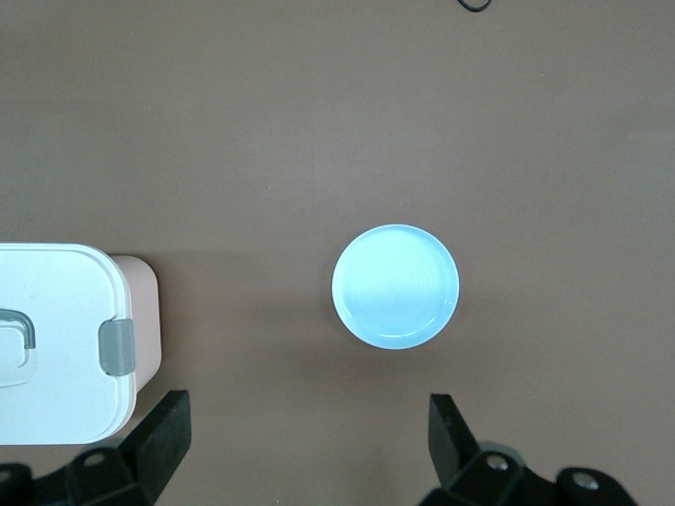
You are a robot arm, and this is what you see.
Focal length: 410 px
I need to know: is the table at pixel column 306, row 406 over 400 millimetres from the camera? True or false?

True.

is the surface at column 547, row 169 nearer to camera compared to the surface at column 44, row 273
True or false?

False.

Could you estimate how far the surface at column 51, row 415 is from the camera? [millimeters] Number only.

475

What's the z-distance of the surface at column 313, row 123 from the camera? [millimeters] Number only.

592

